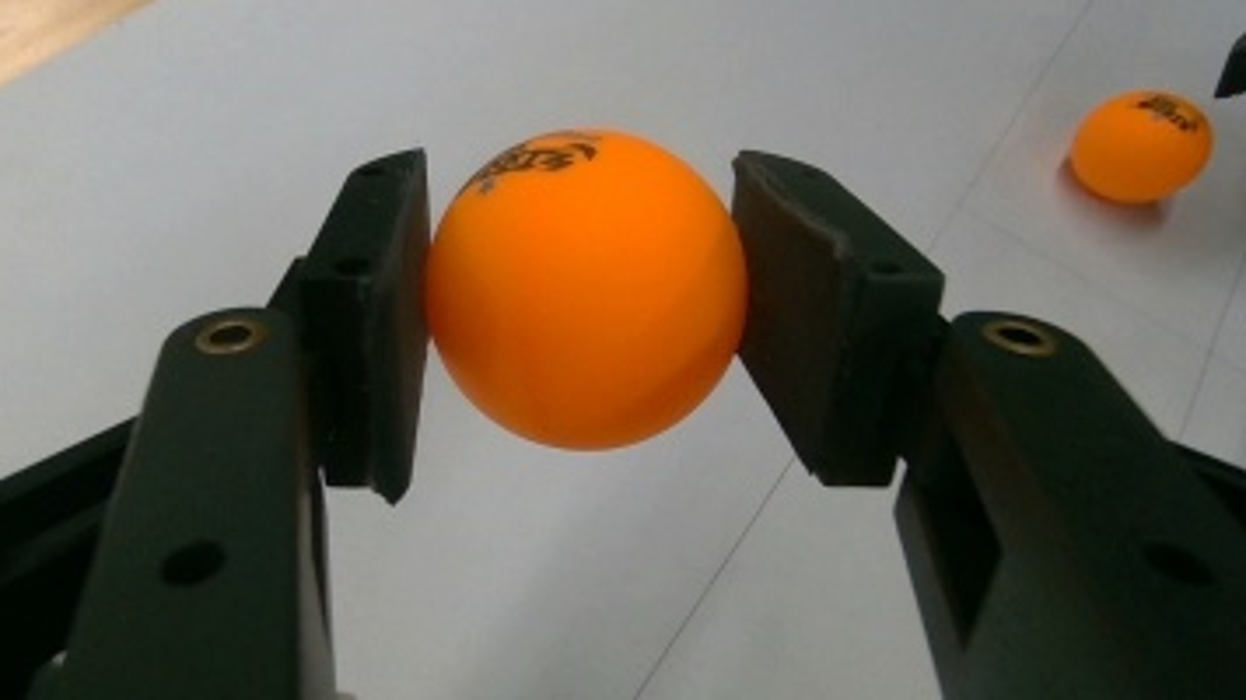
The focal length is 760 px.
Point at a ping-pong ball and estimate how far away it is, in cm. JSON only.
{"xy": [586, 278], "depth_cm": 9.5}
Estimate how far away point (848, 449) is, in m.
0.089
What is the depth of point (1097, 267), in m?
0.274
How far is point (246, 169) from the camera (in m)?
0.265
